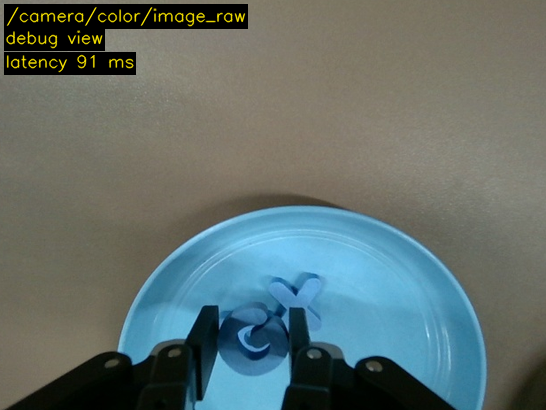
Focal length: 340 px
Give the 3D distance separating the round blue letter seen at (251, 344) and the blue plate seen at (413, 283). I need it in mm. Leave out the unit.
80
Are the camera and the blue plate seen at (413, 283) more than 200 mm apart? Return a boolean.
False
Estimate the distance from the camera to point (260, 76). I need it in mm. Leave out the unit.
155
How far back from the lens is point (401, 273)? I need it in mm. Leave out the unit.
160
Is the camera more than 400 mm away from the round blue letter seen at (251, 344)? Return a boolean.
False
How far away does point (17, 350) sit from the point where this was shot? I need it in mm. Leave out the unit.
182
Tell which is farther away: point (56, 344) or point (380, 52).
point (56, 344)
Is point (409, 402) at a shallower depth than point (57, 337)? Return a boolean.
True
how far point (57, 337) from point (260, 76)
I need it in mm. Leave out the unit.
170
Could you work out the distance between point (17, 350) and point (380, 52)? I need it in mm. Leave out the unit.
236
